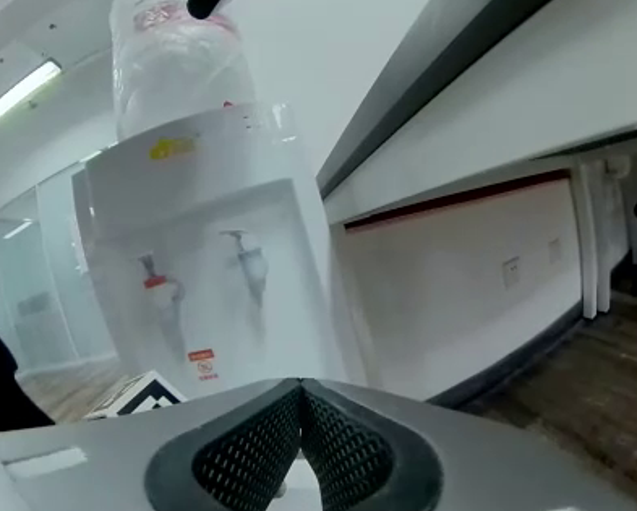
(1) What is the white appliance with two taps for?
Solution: Dispensing drinking water
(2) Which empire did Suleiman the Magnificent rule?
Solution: The Ottoman Empire
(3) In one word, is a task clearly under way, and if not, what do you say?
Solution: Unclear
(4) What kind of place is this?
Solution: An office interior
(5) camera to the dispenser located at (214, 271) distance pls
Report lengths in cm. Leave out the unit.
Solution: 25.3
